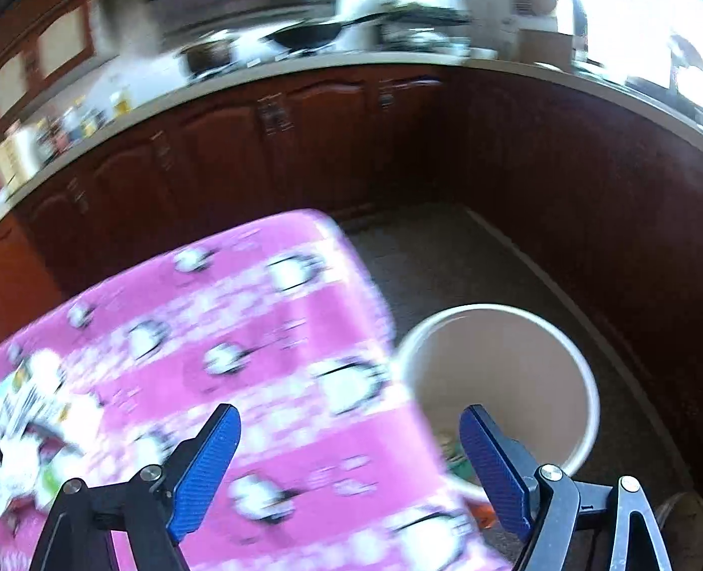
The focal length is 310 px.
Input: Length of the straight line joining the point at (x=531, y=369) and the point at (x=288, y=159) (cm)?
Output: About 106.8 cm.
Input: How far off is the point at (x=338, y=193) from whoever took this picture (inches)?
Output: About 50.4 in.
